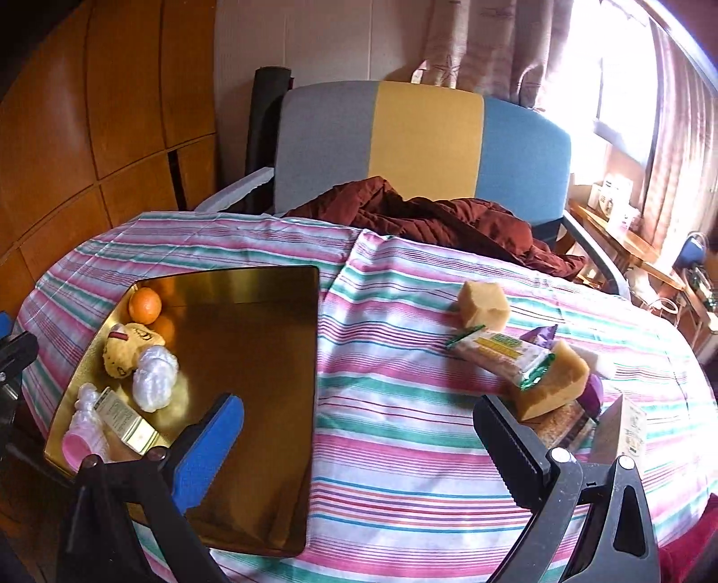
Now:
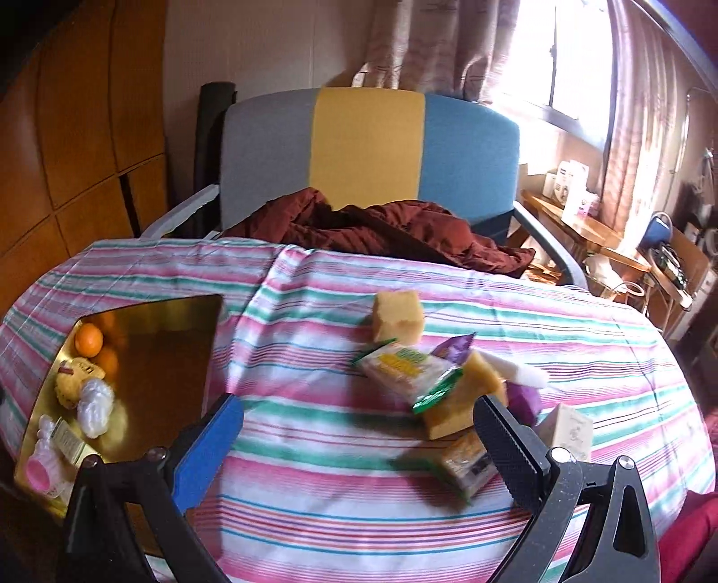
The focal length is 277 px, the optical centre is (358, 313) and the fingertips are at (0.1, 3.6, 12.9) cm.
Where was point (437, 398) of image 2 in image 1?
[535, 379]
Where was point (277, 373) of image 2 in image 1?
[374, 351]
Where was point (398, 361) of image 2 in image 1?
[496, 345]
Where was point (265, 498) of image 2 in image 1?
[368, 479]
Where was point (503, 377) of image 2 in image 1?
[587, 364]
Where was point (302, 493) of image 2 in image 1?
[407, 471]
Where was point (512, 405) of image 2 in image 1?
[585, 392]
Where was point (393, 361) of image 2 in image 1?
[491, 344]
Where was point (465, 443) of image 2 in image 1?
[551, 425]
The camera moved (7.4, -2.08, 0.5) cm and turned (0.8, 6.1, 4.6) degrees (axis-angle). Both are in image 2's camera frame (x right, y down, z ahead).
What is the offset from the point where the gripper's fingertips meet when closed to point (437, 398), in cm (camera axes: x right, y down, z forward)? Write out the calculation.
In image 1: (535, 379)
Lens distortion: too large to triangulate
Depth by eye: about 21.1 cm
Right of the camera: about 6.4 cm
Down from the camera: about 6.9 cm
Offset = (right, down, depth) - fingertips = (6.4, 6.9, 21.1) - (0.1, 3.6, 12.9) = (6.3, 3.3, 8.2) cm
Between the fingers? no
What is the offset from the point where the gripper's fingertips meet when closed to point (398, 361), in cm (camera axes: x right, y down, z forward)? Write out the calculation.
In image 1: (496, 345)
Lens distortion: too large to triangulate
Depth by eye: about 25.6 cm
Right of the camera = (x - centre x) * depth / focal length = (398 - 358) * 25.6 / 277 = 3.7 cm
Down from the camera = (y - centre y) * depth / focal length = (361 - 313) * 25.6 / 277 = 4.4 cm
Offset = (right, down, depth) - fingertips = (3.7, 4.4, 25.6) - (0.1, 3.6, 12.9) = (3.6, 0.8, 12.7) cm
Between the fingers? no
